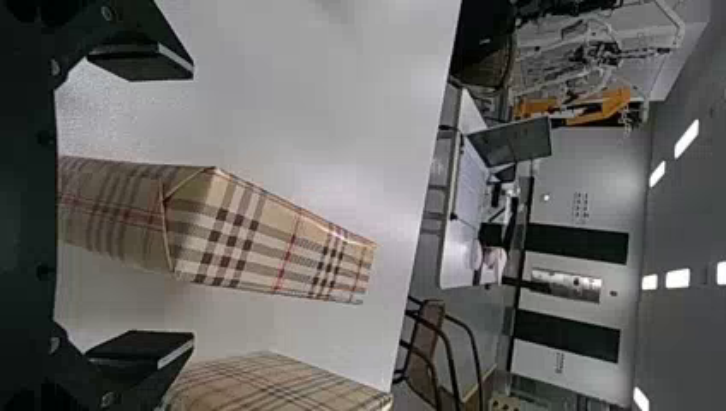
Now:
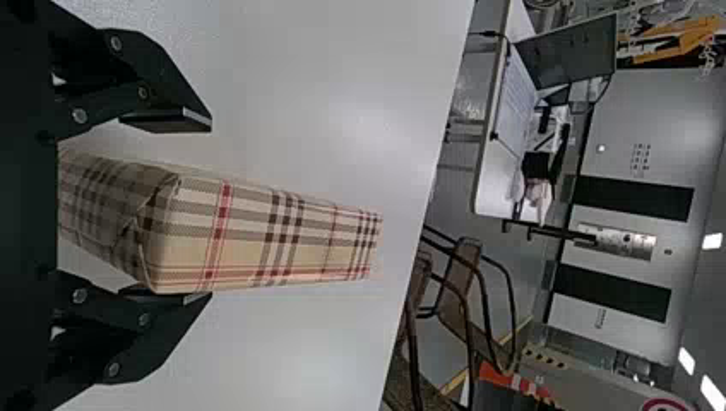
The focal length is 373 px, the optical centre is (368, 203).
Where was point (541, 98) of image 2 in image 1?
[492, 174]
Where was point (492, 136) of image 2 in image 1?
[452, 217]
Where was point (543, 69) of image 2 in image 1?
[492, 148]
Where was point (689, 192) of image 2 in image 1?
[625, 237]
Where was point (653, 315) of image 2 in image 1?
[607, 357]
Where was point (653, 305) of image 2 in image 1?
[605, 347]
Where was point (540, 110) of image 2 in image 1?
[491, 185]
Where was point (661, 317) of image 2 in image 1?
[614, 358]
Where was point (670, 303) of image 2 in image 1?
[620, 344]
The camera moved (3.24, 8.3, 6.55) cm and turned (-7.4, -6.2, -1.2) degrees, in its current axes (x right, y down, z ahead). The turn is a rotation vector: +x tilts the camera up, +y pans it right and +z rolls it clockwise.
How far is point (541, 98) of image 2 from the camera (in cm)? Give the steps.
Same point in image 1: (492, 174)
Lens distortion: small
Corrected for the turn = (492, 174) rotated by (7.4, 6.2, 1.2) degrees = (543, 126)
Parallax in y = 126 − 98 = 28 px
Pixels from centre = 126 − 203 = -77 px
Depth = (focal length × move down − pixels from centre × move ahead) / parallax = (373 × 8.3 − (-77) × 6.55) / 28 = (3095.9 − (-504.35)) / 28 = 3600.25 / 28 = 128.6 cm
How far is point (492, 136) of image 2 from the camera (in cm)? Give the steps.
Same point in image 1: (452, 217)
Lens distortion: small
Corrected for the turn = (452, 217) rotated by (7.4, 6.2, 1.2) degrees = (496, 171)
Parallax in y = 171 − 136 = 35 px
Pixels from centre = 171 − 203 = -32 px
Depth = (focal length × move down − pixels from centre × move ahead) / parallax = (373 × 8.3 − (-32) × 6.55) / 35 = (3095.9 − (-209.6)) / 35 = 3305.5 / 35 = 94.4 cm
